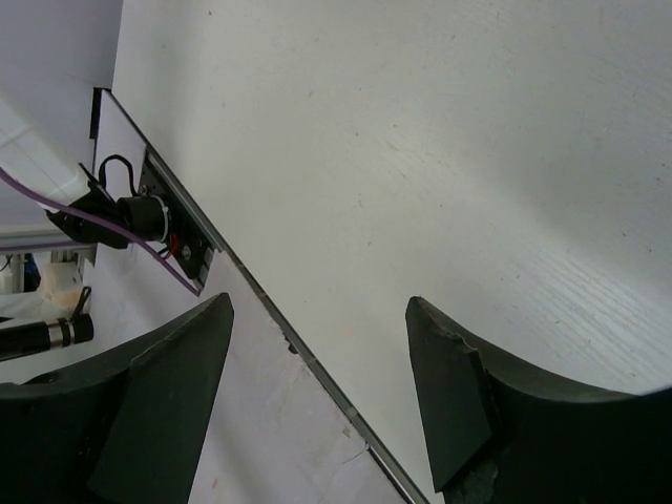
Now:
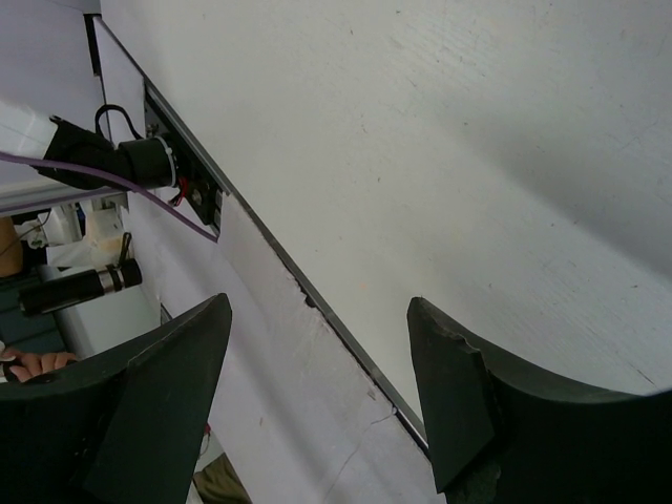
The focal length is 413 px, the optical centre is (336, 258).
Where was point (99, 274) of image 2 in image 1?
[49, 327]
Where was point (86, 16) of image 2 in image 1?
[96, 89]
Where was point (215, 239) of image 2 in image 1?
[197, 293]
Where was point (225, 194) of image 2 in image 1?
[217, 251]
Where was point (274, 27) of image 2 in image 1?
[290, 122]
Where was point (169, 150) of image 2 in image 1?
[166, 209]
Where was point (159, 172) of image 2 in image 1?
[149, 228]
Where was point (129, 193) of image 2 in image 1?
[101, 247]
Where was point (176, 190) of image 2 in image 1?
[163, 245]
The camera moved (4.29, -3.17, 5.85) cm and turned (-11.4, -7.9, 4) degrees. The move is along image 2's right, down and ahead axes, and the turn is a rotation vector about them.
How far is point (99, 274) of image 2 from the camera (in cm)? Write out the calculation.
Match in image 1: (49, 327)
Lens distortion: small
Without the rotation = (49, 327) rotated by (11.4, 7.9, -4) degrees = (132, 258)
Parallax in x = 132 - 99 = 33 px
Pixels from centre = 132 - 336 = -204 px
Depth = (focal length * move right - pixels from centre * move ahead) / parallax = (413 * 4.29 - (-204) * 5.85) / 33 = (1771.77 - (-1193.4)) / 33 = 2965.17 / 33 = 89.9 cm
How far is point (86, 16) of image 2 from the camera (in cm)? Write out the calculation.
Match in image 1: (96, 89)
Lens distortion: small
Without the rotation = (96, 89) rotated by (11.4, 7.9, -4) degrees = (133, 17)
Parallax in x = 133 - 86 = 47 px
Pixels from centre = 133 - 336 = -203 px
Depth = (focal length * move right - pixels from centre * move ahead) / parallax = (413 * 4.29 - (-203) * 5.85) / 47 = (1771.77 - (-1187.55)) / 47 = 2959.32 / 47 = 63.0 cm
